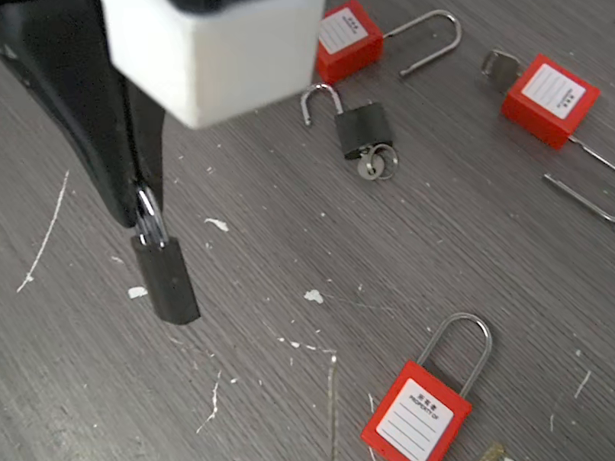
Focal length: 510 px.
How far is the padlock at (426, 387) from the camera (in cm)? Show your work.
Actual size ~ 3.9 cm
Edges: (400, 371), (469, 413)
Size in the image = sqrt((469 - 400)**2 + (413 - 371)**2) = 81 px
Depth = focal length * actual size / size in the image = 510 * 3.9 / 81 = 24.6 cm
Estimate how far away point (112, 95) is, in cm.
15.1
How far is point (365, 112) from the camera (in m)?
0.33
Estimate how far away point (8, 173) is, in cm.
34.2
